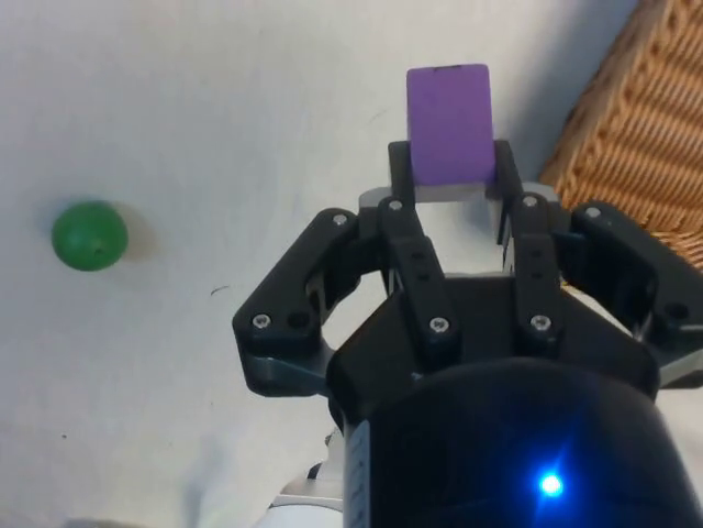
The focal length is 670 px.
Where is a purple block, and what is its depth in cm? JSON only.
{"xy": [450, 121], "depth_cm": 20.8}
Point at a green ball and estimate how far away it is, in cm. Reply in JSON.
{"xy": [89, 235], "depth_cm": 40.6}
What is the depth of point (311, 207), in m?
0.447
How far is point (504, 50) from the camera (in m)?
0.389
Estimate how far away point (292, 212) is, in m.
0.449
